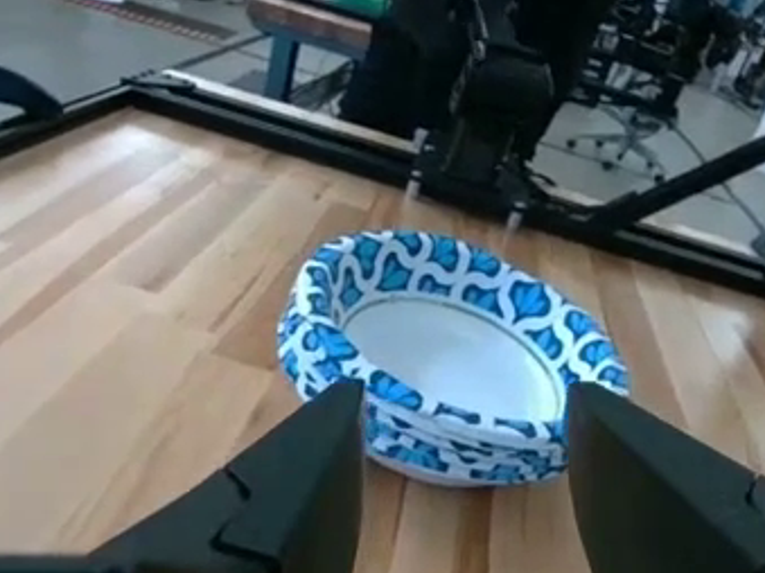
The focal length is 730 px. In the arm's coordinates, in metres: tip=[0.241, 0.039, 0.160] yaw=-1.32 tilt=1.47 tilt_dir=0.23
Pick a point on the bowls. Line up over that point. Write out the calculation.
Bowls: pixel (447, 357)
Spot straight below the gripper: below the image
Offset right in the image ~ 0.051 m
Offset up in the image ~ 0.286 m
Image right, in the arm's axes = (cos(yaw), sin(yaw)) = (cos(-1.32), sin(-1.32)) = (0.248, -0.969)
Image up, in the arm's axes = (-sin(yaw), cos(yaw)) = (0.969, 0.248)
Move = offset right * image right + offset up * image up = 0.051 * (0.248, -0.969) + 0.286 * (0.969, 0.248) = (0.290, 0.022) m
Goal = tip + move = (0.241, 0.039) + (0.290, 0.022) = (0.531, 0.061) m
Distance to move = sqrt(0.290**2 + 0.022**2) = 0.291 m
Lined up to begin with (within 0.02 m)? 0.291 >= 0.02, so no
